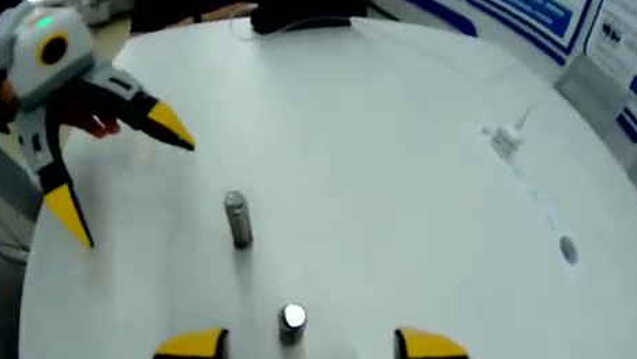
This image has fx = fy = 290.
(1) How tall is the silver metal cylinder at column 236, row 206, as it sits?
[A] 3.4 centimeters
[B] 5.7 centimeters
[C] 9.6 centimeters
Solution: [B] 5.7 centimeters
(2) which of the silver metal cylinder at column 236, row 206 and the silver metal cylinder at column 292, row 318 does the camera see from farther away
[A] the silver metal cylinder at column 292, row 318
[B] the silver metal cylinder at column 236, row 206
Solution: [B] the silver metal cylinder at column 236, row 206
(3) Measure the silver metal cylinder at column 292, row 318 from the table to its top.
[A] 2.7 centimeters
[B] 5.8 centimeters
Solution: [B] 5.8 centimeters
